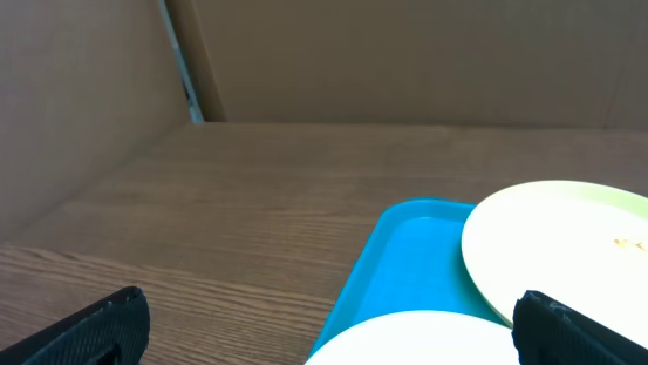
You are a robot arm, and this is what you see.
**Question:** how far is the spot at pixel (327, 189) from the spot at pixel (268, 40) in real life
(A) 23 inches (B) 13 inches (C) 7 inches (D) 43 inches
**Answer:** (B)

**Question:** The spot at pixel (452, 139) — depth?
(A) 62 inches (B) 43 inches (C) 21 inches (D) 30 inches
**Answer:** (C)

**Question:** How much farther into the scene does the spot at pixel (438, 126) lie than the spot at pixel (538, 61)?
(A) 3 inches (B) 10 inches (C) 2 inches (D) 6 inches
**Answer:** (A)

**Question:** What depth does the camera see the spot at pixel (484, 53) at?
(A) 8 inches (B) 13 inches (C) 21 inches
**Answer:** (C)

